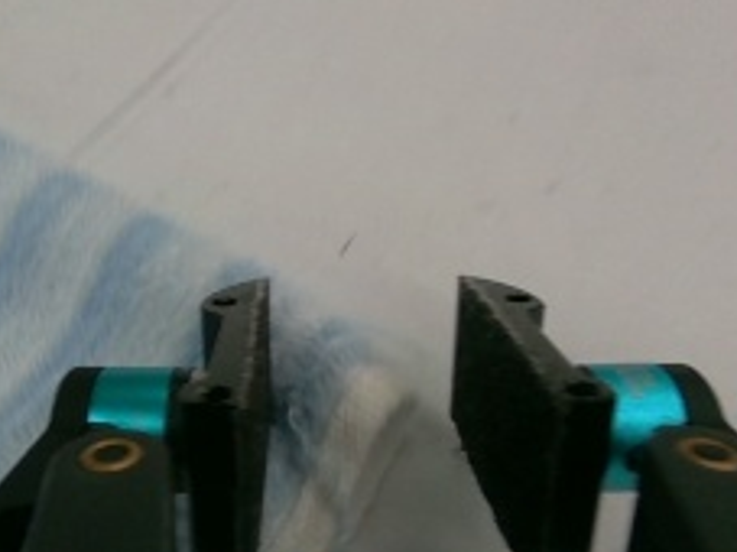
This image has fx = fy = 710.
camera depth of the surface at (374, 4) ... 16.5 centimeters.
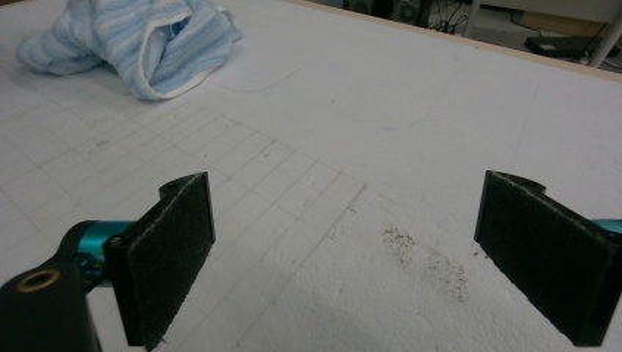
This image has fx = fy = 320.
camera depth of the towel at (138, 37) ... 27.4 centimeters.
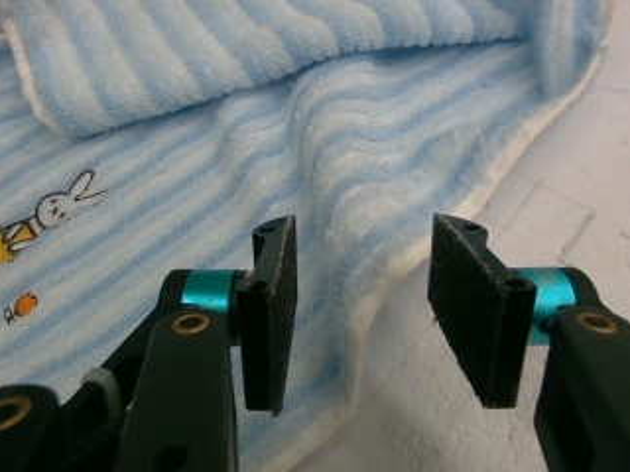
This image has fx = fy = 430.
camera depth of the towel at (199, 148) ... 18.1 centimeters.
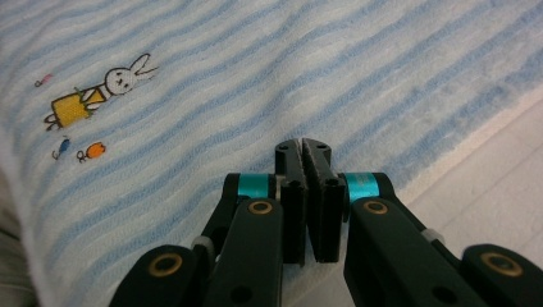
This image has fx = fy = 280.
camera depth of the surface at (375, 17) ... 15.0 centimeters.
